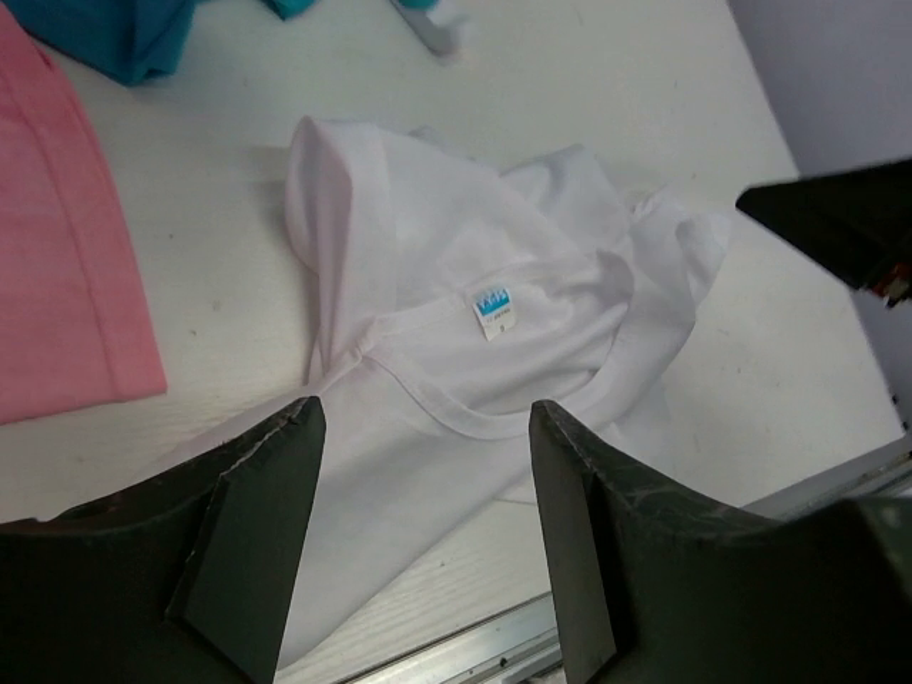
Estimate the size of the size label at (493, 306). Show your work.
Physical size ≈ 2.8 cm
Opposite edges: (486, 290), (504, 331)
Apparent size = √((504 − 486)² + (331 − 290)²) = 45 px
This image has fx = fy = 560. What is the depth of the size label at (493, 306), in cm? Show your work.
Distance from the camera = focal length × physical size / apparent size = 560 × 2.8 / 45 = 34.8 cm
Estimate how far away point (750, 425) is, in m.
0.48
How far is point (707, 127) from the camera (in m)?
0.58
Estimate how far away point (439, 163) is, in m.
0.34
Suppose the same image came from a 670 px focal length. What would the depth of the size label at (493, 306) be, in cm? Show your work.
Distance from the camera = focal length × physical size / apparent size = 670 × 2.8 / 45 = 41.7 cm
